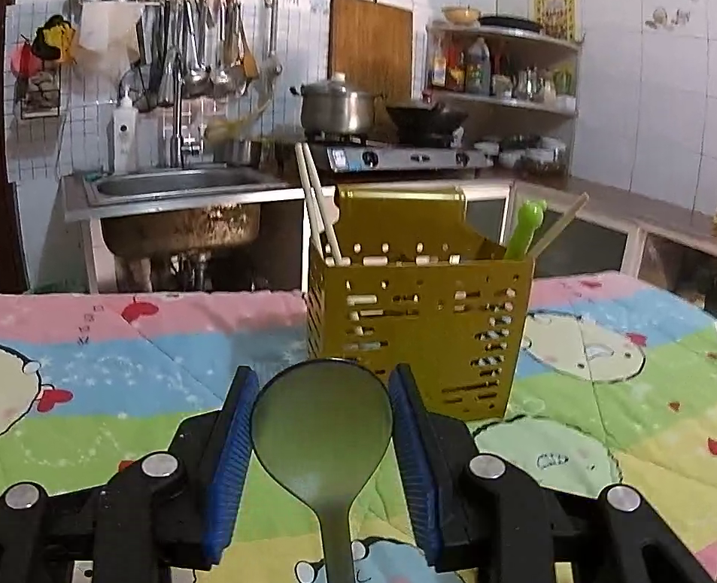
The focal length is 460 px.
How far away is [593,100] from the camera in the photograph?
1841 millimetres

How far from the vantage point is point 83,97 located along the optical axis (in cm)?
120.4

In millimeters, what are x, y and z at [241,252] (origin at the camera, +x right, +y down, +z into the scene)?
(-393, -131, 1537)

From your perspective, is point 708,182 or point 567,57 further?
point 567,57

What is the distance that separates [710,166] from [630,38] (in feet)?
2.174

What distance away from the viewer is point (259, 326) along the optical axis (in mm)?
442

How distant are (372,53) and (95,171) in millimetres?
1194

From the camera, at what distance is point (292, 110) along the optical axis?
5.371 ft

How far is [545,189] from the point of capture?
1573mm

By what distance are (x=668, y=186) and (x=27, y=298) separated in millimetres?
2161

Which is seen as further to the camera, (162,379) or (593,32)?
(593,32)

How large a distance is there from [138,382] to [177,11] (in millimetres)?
1371

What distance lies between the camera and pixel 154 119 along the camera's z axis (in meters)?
1.325

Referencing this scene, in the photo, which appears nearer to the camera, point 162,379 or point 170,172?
point 162,379

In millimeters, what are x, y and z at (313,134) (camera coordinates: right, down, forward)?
(-140, -501, 1421)

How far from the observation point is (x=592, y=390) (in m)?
0.379

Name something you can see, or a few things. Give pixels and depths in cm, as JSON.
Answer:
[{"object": "green utensil", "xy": [527, 226], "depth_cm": 30.3}, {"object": "steel sink", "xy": [179, 192], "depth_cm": 101.5}, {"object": "green spoon", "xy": [326, 449], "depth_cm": 10.6}, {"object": "yellow perforated utensil holder", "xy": [420, 313], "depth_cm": 30.0}, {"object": "pot", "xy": [337, 106], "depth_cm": 135.5}]

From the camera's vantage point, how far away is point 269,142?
5.010 feet
